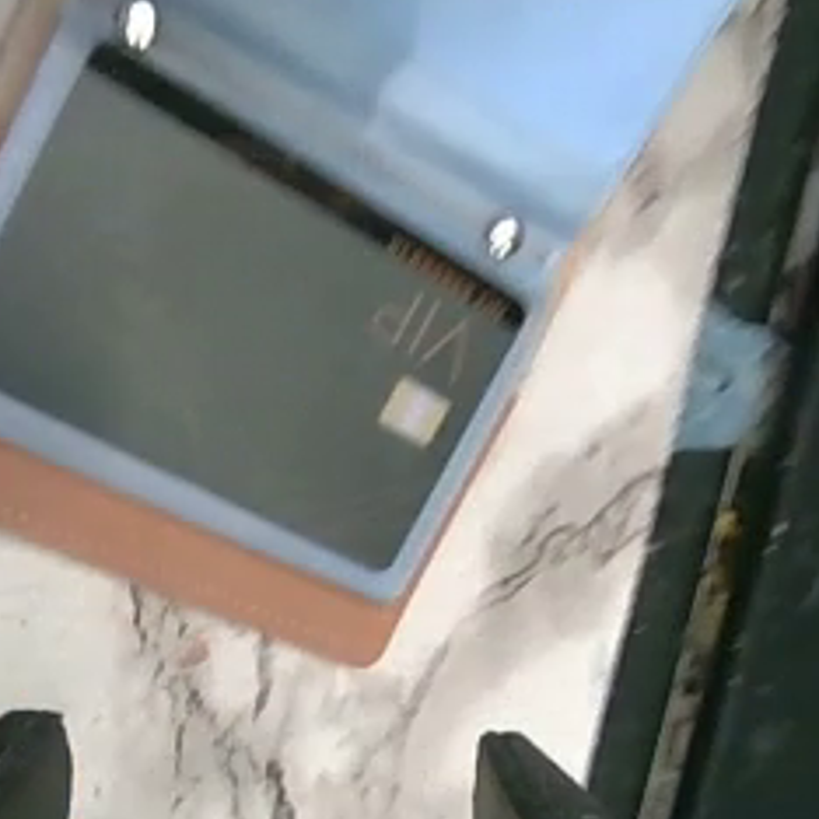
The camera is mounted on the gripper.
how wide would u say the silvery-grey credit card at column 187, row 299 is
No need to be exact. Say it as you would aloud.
Fifty-three millimetres.
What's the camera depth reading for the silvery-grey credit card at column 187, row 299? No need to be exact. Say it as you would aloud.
Two hundred fourteen millimetres.
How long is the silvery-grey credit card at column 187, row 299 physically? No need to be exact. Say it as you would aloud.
Eighty-four millimetres.
